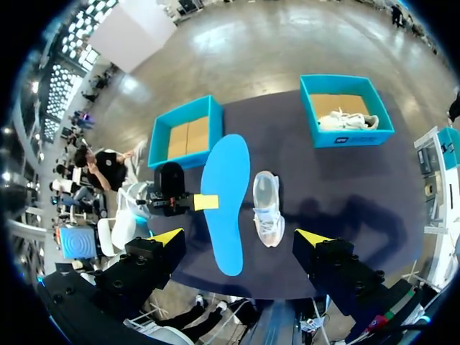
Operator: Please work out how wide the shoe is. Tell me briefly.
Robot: 79 mm or so.
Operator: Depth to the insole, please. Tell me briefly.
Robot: Depth: 243 mm.
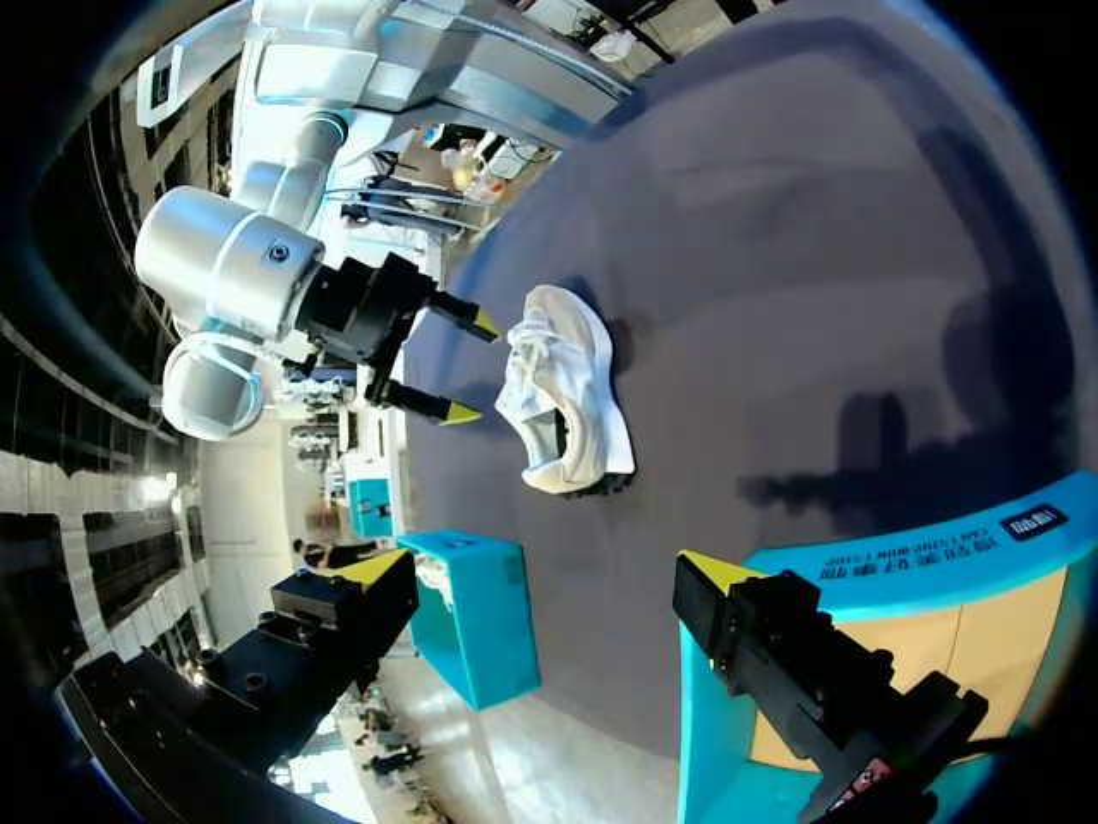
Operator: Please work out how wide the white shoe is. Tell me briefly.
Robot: 145 mm or so.
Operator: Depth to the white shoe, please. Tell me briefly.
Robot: Depth: 382 mm.
